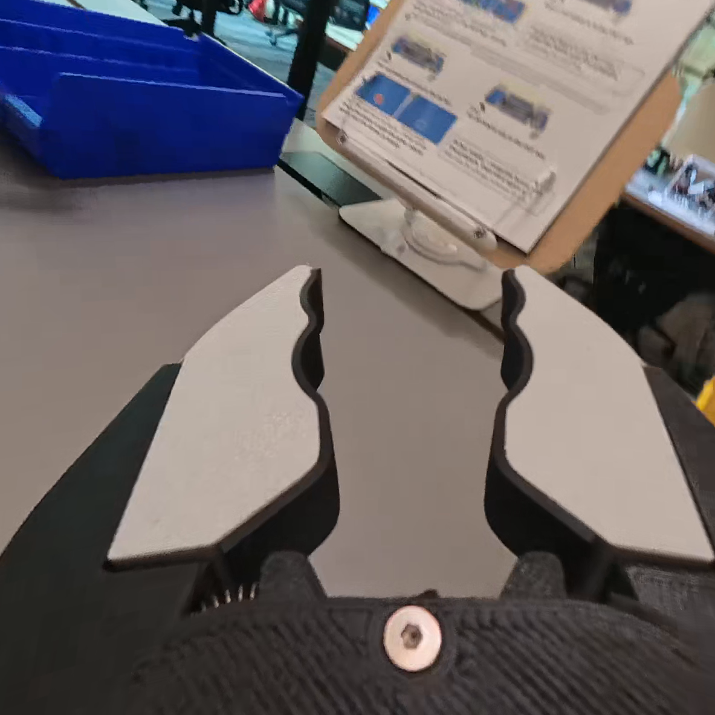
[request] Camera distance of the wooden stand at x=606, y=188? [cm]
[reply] Around 40.6 cm.
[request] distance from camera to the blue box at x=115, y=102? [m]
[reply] Around 0.445 m.
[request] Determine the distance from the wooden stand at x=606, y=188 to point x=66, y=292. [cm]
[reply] Around 44.9 cm.
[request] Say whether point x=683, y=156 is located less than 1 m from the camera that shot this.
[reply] No.
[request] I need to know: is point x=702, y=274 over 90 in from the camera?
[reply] No.
